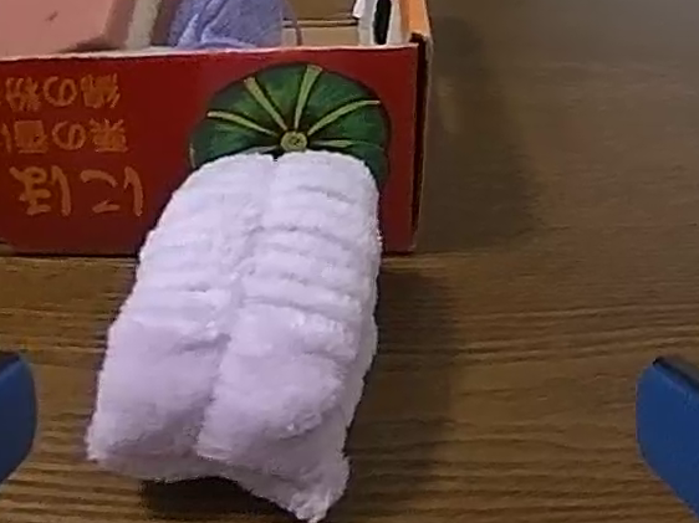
Is the width of the lilac towel @ <244, 338> over 3in? Answer yes or no.
Answer: No.
When the red cardboard box @ <57, 153> is moved to the lilac towel @ <244, 338>, does it go right or left in the photo?
Answer: Right.
Taking the red cardboard box @ <57, 153> as the starting point, is the lilac towel @ <244, 338> up or down in the frame?
Answer: Down.
